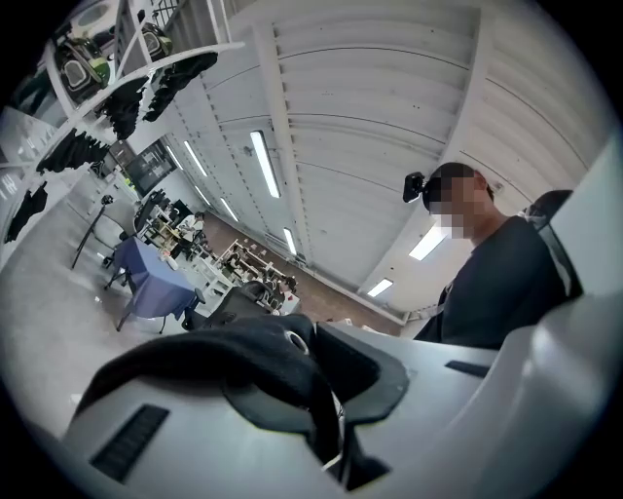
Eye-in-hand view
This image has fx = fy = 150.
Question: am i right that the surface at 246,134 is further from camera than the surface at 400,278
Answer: No

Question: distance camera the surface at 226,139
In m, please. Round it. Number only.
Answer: 2.6

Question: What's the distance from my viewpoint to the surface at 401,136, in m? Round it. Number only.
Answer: 1.1

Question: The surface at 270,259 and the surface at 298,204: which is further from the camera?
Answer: surface at 270,259

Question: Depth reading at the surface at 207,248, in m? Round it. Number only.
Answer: 5.3

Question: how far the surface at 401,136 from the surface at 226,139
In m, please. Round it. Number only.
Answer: 3.5

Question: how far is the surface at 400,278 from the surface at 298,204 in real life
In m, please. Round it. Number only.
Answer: 2.8

